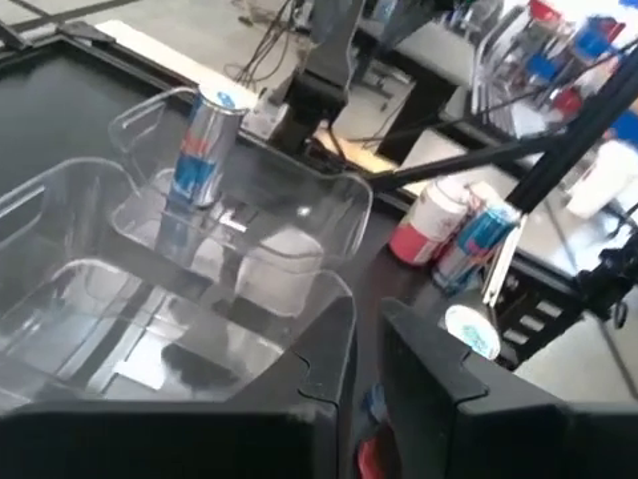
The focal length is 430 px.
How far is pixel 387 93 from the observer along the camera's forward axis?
345.6cm

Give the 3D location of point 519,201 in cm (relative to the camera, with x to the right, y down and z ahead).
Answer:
(31.4, -5.9, 67.0)

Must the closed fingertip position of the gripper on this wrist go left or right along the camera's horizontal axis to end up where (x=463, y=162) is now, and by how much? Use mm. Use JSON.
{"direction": "right", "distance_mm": 213}

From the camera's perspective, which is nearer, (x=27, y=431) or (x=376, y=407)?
(x=27, y=431)

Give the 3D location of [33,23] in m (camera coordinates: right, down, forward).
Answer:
(-1.619, -1.227, 2.450)

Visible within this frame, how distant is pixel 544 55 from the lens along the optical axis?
12.282 ft

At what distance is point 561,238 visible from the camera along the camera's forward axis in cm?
300.9

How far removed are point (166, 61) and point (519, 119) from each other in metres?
0.89

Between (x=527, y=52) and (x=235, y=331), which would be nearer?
(x=235, y=331)

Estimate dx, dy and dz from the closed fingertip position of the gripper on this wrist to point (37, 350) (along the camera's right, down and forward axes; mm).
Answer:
(-222, 63, 212)

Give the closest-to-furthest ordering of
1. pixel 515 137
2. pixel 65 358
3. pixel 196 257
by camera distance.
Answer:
pixel 65 358, pixel 196 257, pixel 515 137

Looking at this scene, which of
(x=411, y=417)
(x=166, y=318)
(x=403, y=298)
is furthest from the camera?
(x=403, y=298)

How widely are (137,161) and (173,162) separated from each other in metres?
0.04

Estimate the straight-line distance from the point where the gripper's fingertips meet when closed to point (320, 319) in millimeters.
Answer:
21

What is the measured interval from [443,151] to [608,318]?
0.51m

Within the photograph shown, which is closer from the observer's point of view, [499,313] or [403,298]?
[403,298]

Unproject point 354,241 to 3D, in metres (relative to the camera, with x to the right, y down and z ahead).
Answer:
(0.034, 0.002, 0.420)

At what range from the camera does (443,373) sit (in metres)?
0.07

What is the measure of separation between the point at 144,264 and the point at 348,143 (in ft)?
1.68

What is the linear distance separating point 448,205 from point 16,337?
1.536 ft

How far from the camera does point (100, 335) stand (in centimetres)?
35.0

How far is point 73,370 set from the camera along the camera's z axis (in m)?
0.32

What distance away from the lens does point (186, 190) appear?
49.4cm

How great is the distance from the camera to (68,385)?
31.2cm

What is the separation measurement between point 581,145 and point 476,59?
2.455 ft

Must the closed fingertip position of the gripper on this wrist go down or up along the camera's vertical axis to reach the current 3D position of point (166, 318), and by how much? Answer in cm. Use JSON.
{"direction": "down", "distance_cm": 5.1}

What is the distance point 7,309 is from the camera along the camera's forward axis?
1.076 ft
